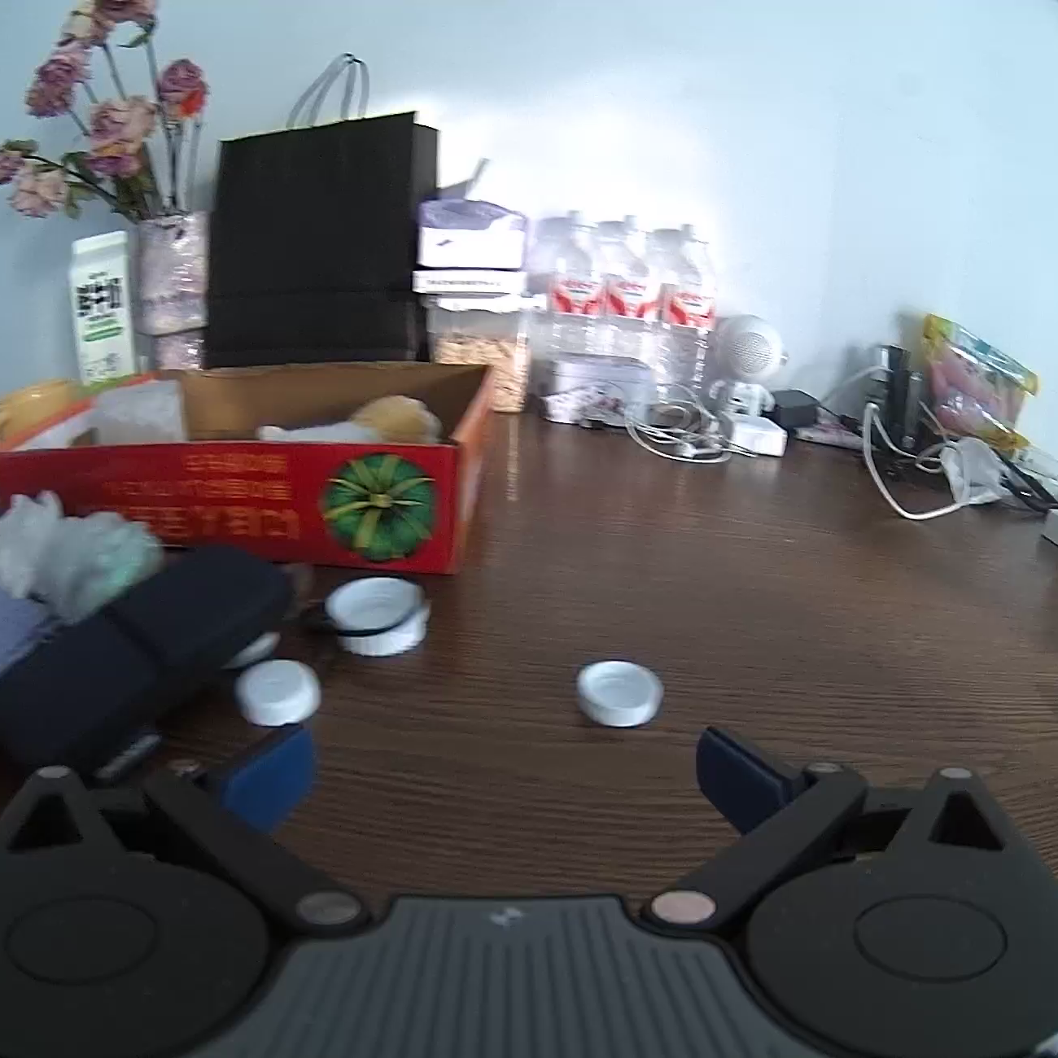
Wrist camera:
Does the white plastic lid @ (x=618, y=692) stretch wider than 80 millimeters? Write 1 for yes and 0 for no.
0
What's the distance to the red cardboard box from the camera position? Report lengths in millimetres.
294
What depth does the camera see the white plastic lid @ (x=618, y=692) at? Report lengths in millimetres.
231
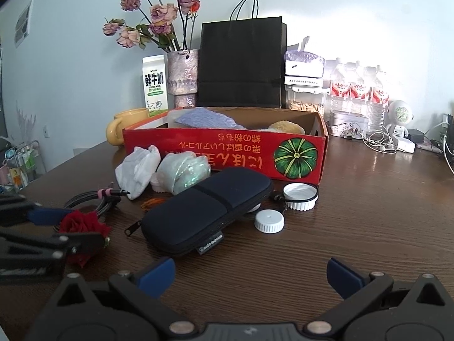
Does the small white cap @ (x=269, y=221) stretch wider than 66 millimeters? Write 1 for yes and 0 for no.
0
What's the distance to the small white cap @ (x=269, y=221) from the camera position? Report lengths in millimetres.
230
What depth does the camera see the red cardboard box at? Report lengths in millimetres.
310
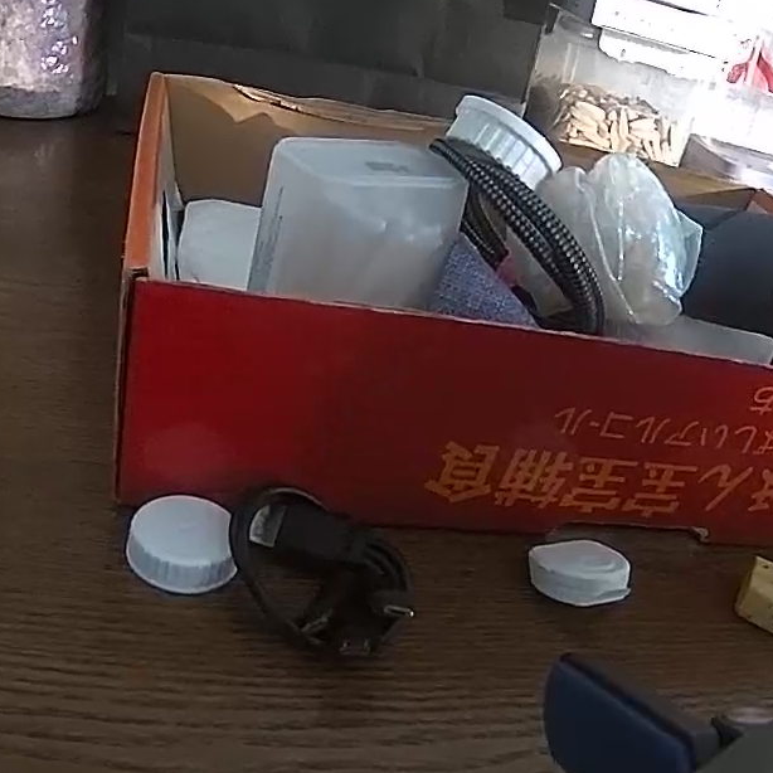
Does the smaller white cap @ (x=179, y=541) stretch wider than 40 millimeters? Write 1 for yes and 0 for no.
0
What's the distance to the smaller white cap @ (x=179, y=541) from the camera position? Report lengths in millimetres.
239
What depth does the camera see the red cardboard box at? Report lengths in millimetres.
246
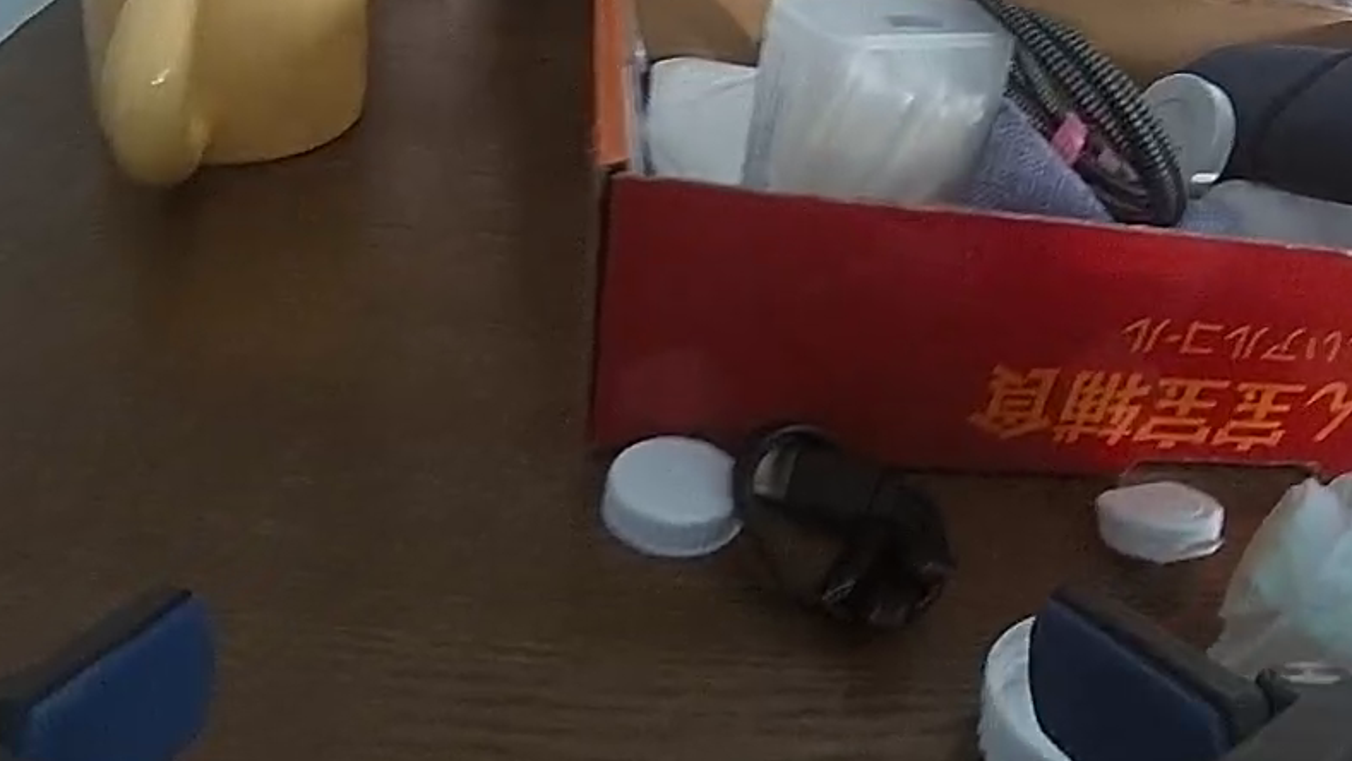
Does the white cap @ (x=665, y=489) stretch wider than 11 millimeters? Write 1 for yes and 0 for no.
1
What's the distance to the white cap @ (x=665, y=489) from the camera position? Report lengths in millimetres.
266
